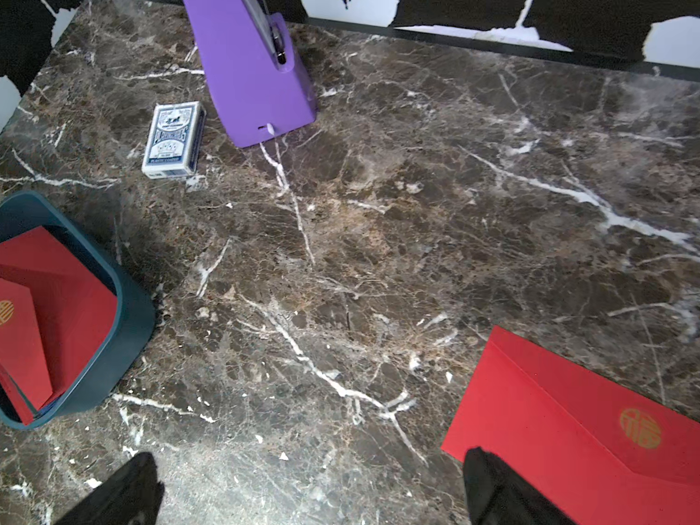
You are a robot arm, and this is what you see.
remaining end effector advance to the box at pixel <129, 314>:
20.1 cm
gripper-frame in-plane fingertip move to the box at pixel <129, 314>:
18.2 cm left and 7.3 cm down
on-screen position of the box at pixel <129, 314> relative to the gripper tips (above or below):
above
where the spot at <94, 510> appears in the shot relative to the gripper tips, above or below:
below
